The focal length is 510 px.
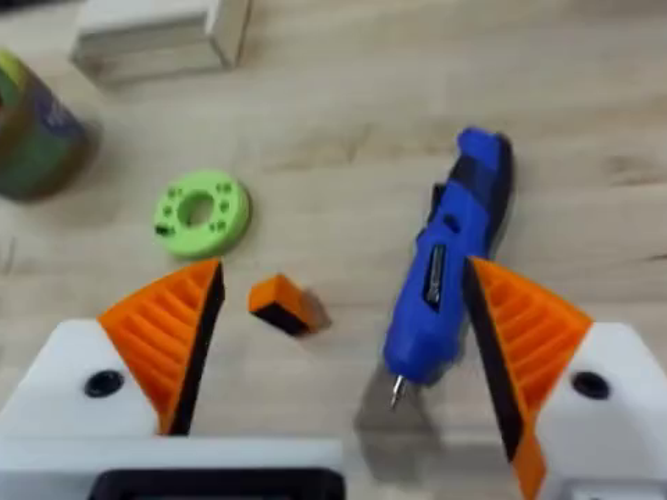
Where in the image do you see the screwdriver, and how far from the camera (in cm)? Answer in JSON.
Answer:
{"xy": [448, 271], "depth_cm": 34.8}

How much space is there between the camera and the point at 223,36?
525mm

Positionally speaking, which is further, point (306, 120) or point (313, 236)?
point (306, 120)

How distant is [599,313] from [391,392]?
15.5 centimetres

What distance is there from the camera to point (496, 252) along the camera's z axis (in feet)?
1.272

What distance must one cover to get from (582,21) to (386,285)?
296 millimetres

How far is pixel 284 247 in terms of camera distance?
0.440 m

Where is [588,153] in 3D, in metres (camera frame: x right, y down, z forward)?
(0.200, -0.076, 0.397)

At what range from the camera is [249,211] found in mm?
465

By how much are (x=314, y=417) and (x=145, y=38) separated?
0.442 metres

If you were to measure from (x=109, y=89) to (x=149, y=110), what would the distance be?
7.6 cm

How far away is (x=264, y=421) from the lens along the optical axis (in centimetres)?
38.8

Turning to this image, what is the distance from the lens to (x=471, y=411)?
35.1cm

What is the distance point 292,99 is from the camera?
506 millimetres

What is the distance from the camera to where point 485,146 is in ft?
1.262

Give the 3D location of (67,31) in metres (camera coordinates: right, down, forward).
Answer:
(-0.349, -0.287, 0.662)

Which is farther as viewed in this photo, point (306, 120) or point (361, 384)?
point (306, 120)

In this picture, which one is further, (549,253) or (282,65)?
(282,65)
